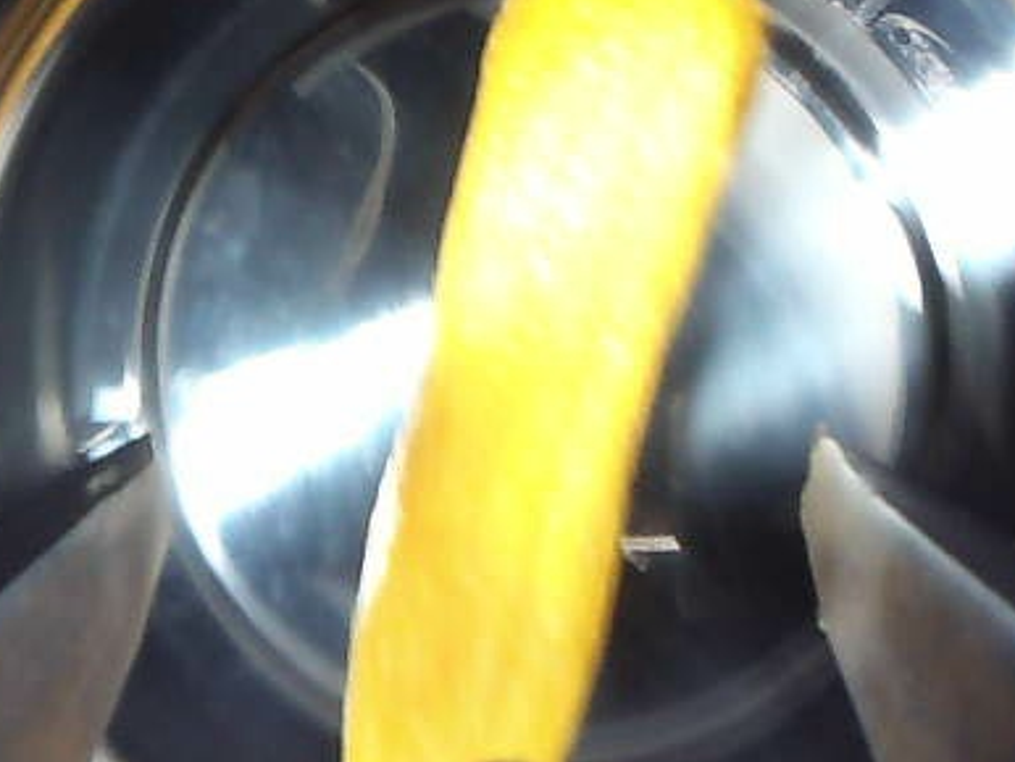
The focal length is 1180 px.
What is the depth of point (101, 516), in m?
0.109
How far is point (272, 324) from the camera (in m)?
0.216
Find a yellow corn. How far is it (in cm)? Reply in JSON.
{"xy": [558, 371], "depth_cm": 15.0}
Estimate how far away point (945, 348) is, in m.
0.204
